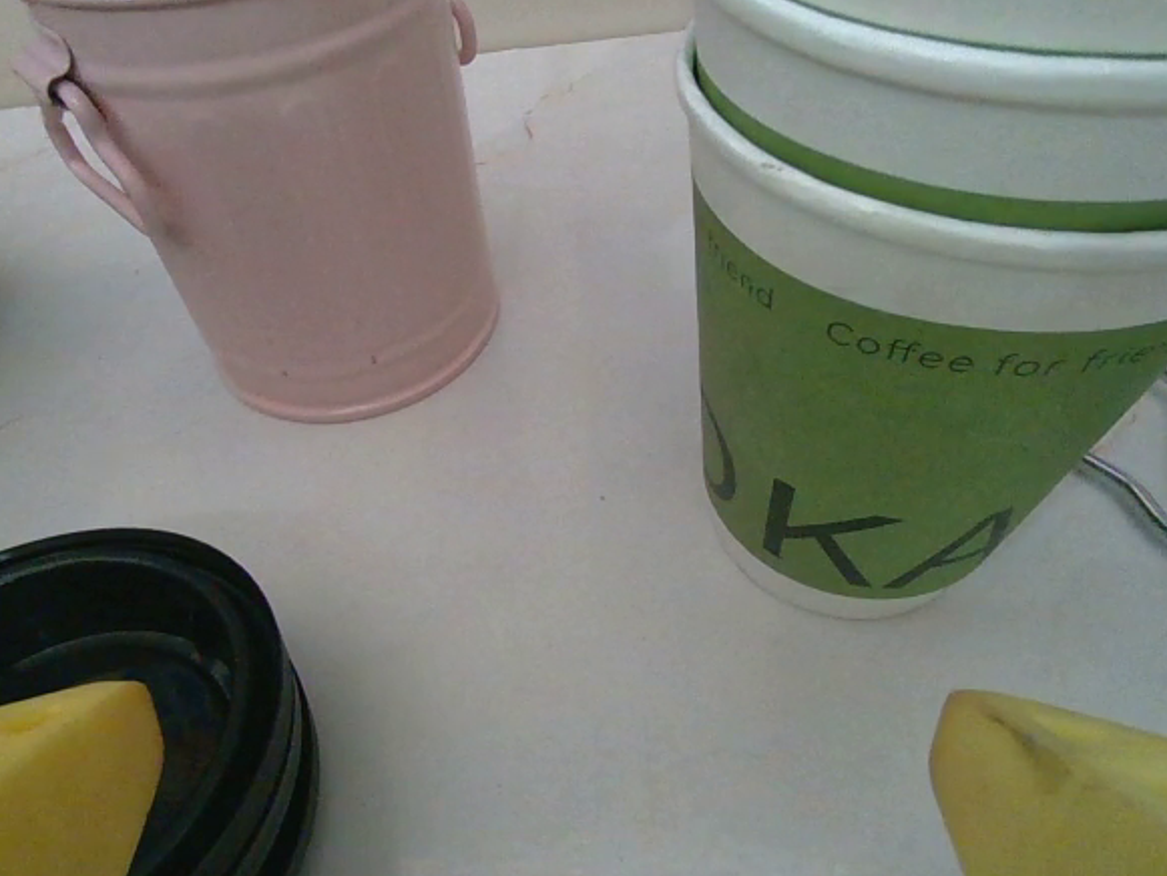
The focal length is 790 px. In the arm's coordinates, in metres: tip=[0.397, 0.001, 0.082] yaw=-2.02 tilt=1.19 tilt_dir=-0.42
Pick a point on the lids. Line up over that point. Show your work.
Lids: at (199, 615)
Going straight down, the gripper lands at: (574, 869)
Offset right in the picture ≈ -0.068 m
Offset up in the picture ≈ 0.036 m
Picture right, in the arm's axes = (cos(yaw), sin(yaw)) = (cos(-2.02), sin(-2.02)) = (-0.434, -0.901)
Picture up, in the arm's axes = (-sin(yaw), cos(yaw)) = (0.901, -0.434)
Move = offset right × picture right + offset up × picture up = -0.068 × (-0.434, -0.901) + 0.036 × (0.901, -0.434) = (0.062, 0.046) m
New position = tip + move = (0.397, 0.001) + (0.062, 0.046) = (0.459, 0.047) m
Distance to move = √(0.062² + 0.046²) = 0.077 m
Lined up already (within 0.02 m)? 0.077 ≥ 0.02, so no
